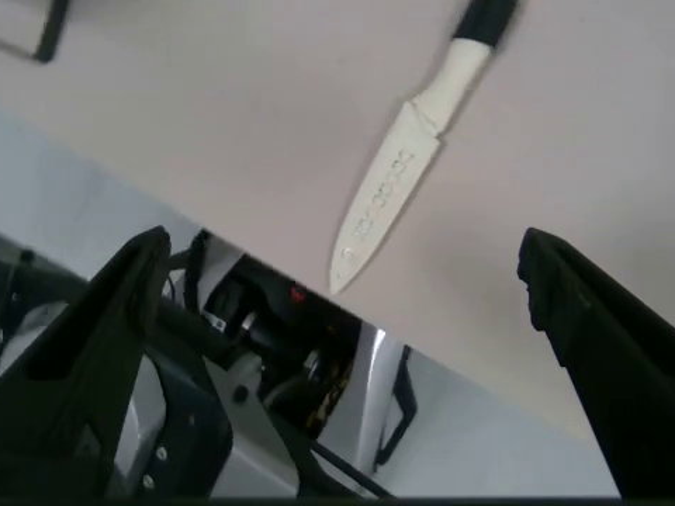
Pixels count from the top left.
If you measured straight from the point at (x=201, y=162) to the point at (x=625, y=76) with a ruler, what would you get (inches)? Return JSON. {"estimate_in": 9.3}
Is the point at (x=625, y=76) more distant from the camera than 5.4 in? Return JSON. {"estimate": true}
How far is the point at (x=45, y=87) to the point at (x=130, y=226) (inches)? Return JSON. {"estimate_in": 34.9}
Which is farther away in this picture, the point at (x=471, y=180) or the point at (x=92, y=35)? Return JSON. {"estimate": "point at (x=92, y=35)"}
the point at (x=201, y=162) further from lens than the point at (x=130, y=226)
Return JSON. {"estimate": false}
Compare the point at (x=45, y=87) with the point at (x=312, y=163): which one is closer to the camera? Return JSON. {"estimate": "point at (x=312, y=163)"}
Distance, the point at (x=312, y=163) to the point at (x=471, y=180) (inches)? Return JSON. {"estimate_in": 3.6}
